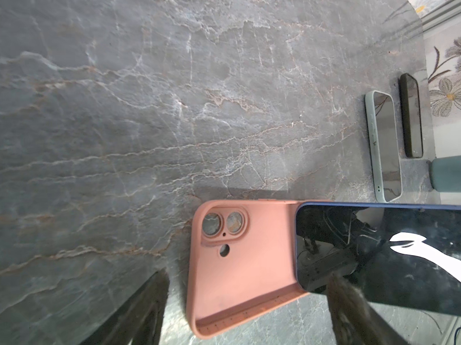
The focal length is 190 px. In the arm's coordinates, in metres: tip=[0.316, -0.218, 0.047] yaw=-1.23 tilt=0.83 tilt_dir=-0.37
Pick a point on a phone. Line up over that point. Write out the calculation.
Phone: pixel (398, 253)
Going straight down, the gripper lands at: (212, 261)
Gap right in the picture ≈ 0.114 m
Gap up in the picture ≈ 0.000 m
Picture right, in the arm's axes = (cos(yaw), sin(yaw)) = (cos(-1.23), sin(-1.23)) = (0.334, -0.942)
Picture up, in the arm's axes = (-sin(yaw), cos(yaw)) = (0.942, 0.334)
Move = gap right * picture right + gap up * picture up = 0.114 * (0.334, -0.942) + 0.000 * (0.942, 0.334) = (0.038, -0.107) m
New position = tip + move = (0.316, -0.218) + (0.038, -0.107) = (0.354, -0.325) m
Distance to move = sqrt(0.038^2 + (-0.107)^2) = 0.114 m
Lined up to begin with (within 0.02 m)? 0.114 >= 0.02, so no
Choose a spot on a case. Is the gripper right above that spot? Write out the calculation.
Case: pixel (249, 269)
Going straight down, the gripper lands at: (212, 261)
Gap right in the picture ≈ 0.029 m
Gap up in the picture ≈ -0.010 m
Picture right, in the arm's axes = (cos(yaw), sin(yaw)) = (cos(-1.23), sin(-1.23)) = (0.334, -0.942)
Picture up, in the arm's axes = (-sin(yaw), cos(yaw)) = (0.942, 0.334)
Move = gap right * picture right + gap up * picture up = 0.029 * (0.334, -0.942) + (-0.010) * (0.942, 0.334) = (0.000, -0.031) m
New position = tip + move = (0.316, -0.218) + (0.000, -0.031) = (0.316, -0.249) m
Distance to move = sqrt(0.000^2 + (-0.031)^2) = 0.031 m
Lined up (within 0.02 m)? 0.031 >= 0.02, so no
